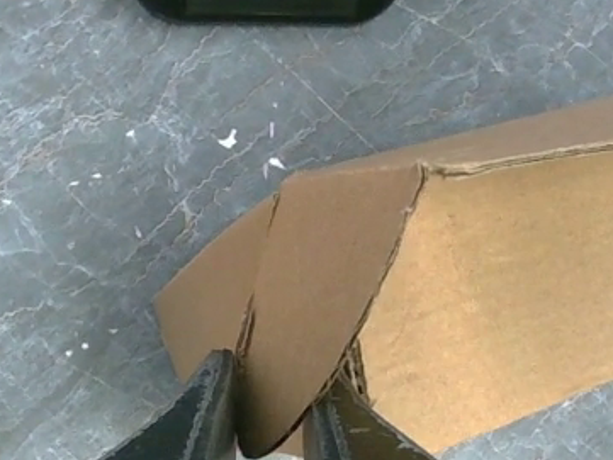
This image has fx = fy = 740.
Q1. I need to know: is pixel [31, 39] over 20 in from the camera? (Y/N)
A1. N

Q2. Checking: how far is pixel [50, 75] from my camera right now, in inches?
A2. 13.3 in

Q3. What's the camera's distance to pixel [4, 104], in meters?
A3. 0.328 m

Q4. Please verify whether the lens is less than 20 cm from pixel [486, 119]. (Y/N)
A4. N

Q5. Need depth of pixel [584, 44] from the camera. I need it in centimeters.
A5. 43.5 cm

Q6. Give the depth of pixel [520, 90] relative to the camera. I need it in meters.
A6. 0.413 m

